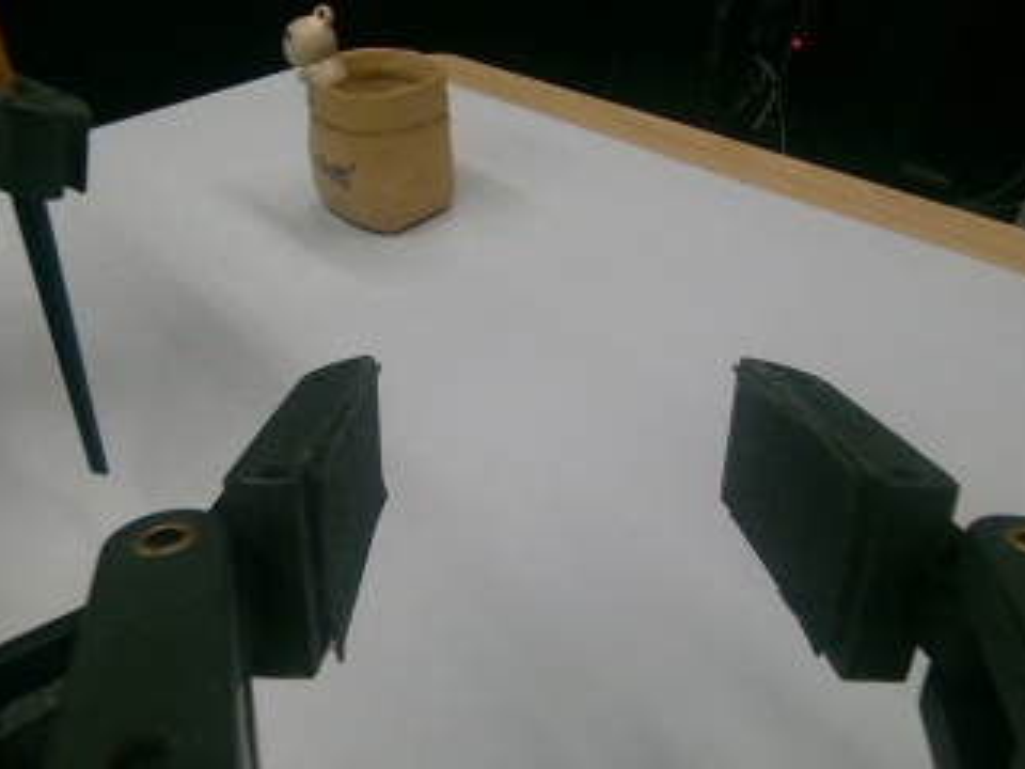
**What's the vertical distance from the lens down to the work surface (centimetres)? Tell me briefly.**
The camera is 19.2 cm above the work surface.

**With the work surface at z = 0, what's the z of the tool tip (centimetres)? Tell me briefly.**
The tool tip's height over the work surface is 11.2 cm.

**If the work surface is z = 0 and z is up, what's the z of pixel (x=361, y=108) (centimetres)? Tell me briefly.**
Relative to the work surface, the height of pixel (x=361, y=108) is 6.9 cm.

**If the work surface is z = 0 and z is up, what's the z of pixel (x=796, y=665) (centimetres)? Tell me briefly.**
Pixel (x=796, y=665) is 0.0 cm above the work surface.

